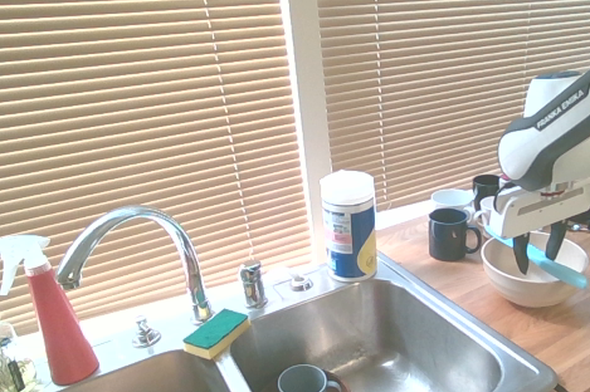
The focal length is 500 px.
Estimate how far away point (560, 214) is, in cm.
83.6
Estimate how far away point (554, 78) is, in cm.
70.4
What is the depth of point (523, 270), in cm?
86.8
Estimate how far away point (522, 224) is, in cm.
80.6
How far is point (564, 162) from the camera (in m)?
0.630
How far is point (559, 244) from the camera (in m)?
0.879
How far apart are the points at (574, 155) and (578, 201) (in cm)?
23.4
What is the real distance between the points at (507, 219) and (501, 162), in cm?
14.4
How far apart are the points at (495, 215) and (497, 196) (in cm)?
3.6
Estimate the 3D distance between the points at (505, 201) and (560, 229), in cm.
15.4
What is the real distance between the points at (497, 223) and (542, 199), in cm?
8.5
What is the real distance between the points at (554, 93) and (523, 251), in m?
0.277
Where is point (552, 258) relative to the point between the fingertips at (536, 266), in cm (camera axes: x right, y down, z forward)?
3.1, -1.5, 0.5
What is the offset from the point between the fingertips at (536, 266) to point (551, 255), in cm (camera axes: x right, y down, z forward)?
3.0, -2.0, 0.6
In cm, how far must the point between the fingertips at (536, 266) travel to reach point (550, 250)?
4.0
